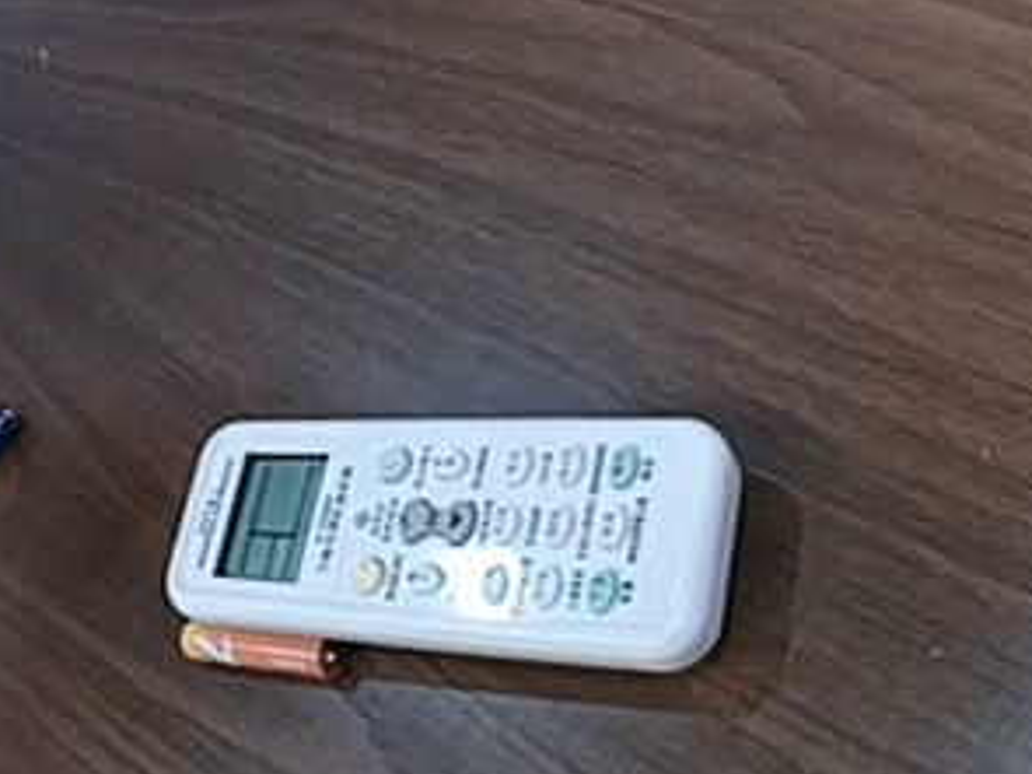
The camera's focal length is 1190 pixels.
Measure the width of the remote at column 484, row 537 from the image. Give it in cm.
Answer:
Best guess: 4.8 centimeters.
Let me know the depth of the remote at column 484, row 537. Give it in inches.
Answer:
The remote at column 484, row 537 sits about 9.3 inches away.
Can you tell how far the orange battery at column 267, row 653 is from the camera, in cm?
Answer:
It's 25.9 centimeters away.
